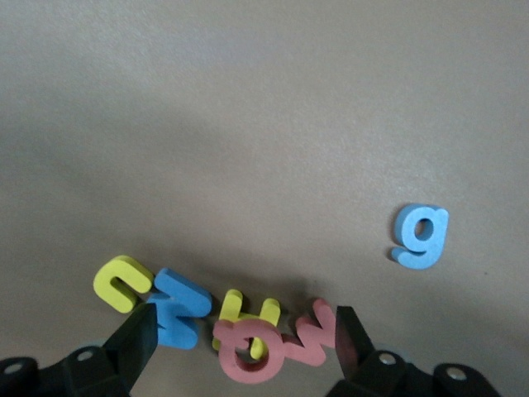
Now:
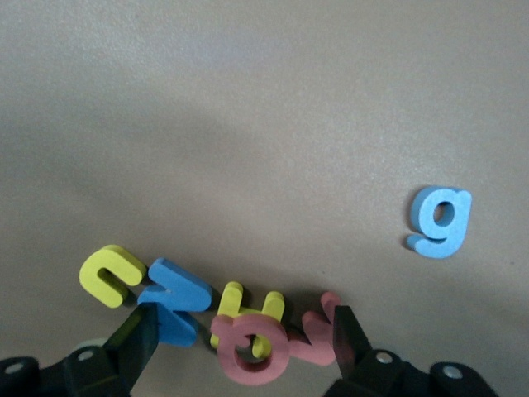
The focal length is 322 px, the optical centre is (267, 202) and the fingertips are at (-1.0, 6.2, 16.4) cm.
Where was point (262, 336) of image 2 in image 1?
[259, 339]
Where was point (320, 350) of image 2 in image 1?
[312, 352]
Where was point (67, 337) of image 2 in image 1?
[78, 339]
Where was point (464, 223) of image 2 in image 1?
[441, 238]
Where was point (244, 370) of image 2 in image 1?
[243, 370]
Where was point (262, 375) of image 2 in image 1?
[259, 375]
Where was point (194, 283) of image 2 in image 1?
[196, 291]
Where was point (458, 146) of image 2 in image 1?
[437, 168]
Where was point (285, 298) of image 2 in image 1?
[280, 305]
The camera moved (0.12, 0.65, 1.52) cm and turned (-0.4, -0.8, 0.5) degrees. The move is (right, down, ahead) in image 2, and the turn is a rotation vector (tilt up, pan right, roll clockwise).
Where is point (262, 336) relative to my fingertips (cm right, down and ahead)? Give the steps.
In image 1: (259, 339)
Lens distortion: small
Corrected for the turn = (259, 339) rotated by (0.4, 0.8, -0.5) degrees = (265, 336)
Shift in x = 265 − 262 = 3 px, too small to triangulate
Depth by eye ≈ 14.7 cm
Right of the camera = (x − centre x) × depth ÷ focal length = (262 − 267) × 14.7 ÷ 322 = -0.2 cm
Down from the camera = (y − centre y) × depth ÷ focal length = (336 − 202) × 14.7 ÷ 322 = 6.1 cm
Offset = (right, down, depth) − fingertips = (-0.2, 6.1, 14.7) − (-1.0, 6.2, 16.4) = (0.8, -0.1, -1.7) cm
Would the fingertips close on that exact spot? yes
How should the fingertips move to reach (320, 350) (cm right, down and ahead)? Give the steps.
In image 1: (312, 352)
Lens distortion: small
Corrected for the turn = (312, 352) rotated by (0.4, 0.8, -0.5) degrees = (318, 349)
Shift in x = 318 − 320 = -2 px, too small to triangulate
Depth by eye ≈ 15.1 cm
Right of the camera = (x − centre x) × depth ÷ focal length = (320 − 267) × 15.1 ÷ 322 = 2.5 cm
Down from the camera = (y − centre y) × depth ÷ focal length = (350 − 202) × 15.1 ÷ 322 = 6.9 cm
Offset = (right, down, depth) − fingertips = (2.5, 6.9, 15.1) − (-1.0, 6.2, 16.4) = (3.5, 0.7, -1.3) cm
Would the fingertips close on that exact spot? maybe
